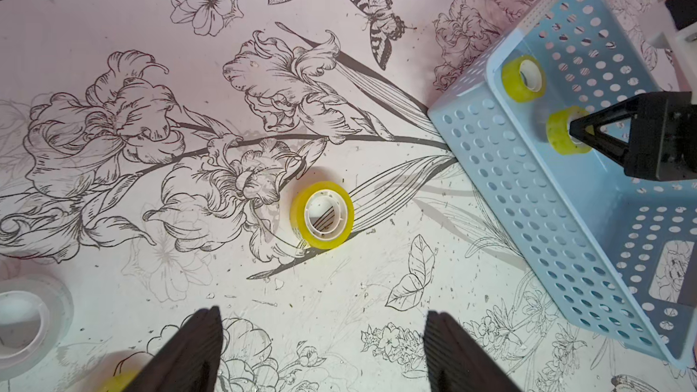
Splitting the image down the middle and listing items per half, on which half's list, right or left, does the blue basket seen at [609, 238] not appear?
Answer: left
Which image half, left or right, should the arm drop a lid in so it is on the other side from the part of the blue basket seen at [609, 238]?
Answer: left
